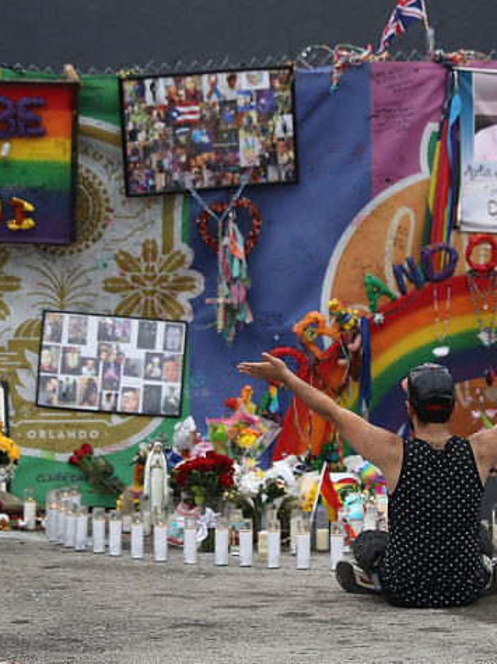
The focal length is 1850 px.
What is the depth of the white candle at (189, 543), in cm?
1060.9
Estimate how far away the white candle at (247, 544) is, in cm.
1049.2
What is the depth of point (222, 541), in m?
10.539
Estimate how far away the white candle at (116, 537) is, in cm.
1092.2
